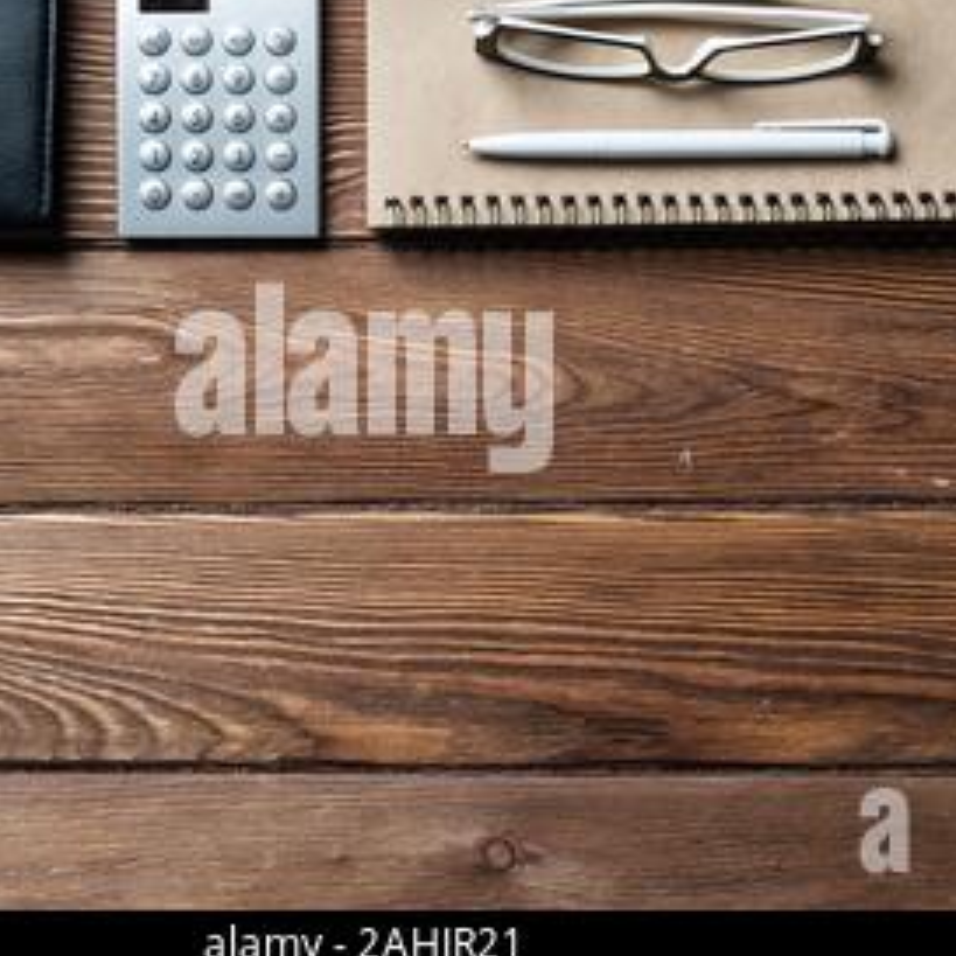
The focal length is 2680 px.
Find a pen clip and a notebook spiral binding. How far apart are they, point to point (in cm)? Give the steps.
Pen clip: pixel (824, 127), depth ≈ 89.6 cm
Notebook spiral binding: pixel (674, 211), depth ≈ 90.2 cm
Difference in the image plane ≈ 5.7 cm
Depth difference = 90.2 - 89.6 = 0.6 cm
Total distance = sqrt(difference in the image plane^2 + depth difference^2) = sqrt(5.7^2 + 0.6^2) = 5.7 cm
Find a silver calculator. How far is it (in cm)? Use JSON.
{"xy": [222, 68], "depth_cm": 90.6}
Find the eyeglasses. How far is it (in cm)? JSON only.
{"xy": [709, 8], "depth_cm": 90.1}
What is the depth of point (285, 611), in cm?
90.9
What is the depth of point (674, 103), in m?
0.90
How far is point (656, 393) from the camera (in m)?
0.91
